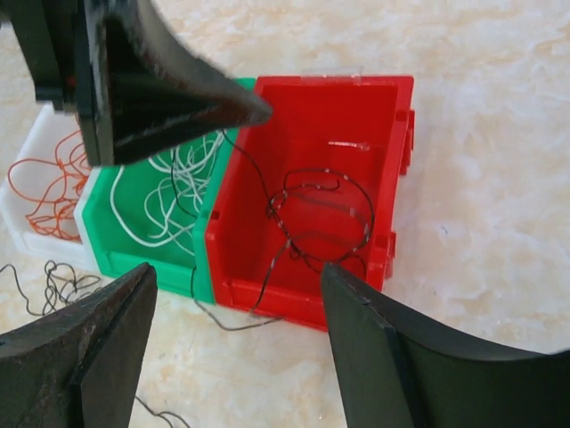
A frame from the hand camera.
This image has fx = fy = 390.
What depth does the camera see the surface at [519, 78] at?
=> 33.7 centimetres.
What distance separates the surface at [315, 103] from the camera?
=> 31.3 centimetres.
Find the distance between the surface at [529, 308] and the surface at [412, 259].
=> 7.8 centimetres.
What distance separates the surface at [412, 259] from the camera?
=> 30.1 centimetres.
Does the surface at [216, 225] appear closer to the camera than the surface at [565, 24] in this picture? Return a boolean.
=> True
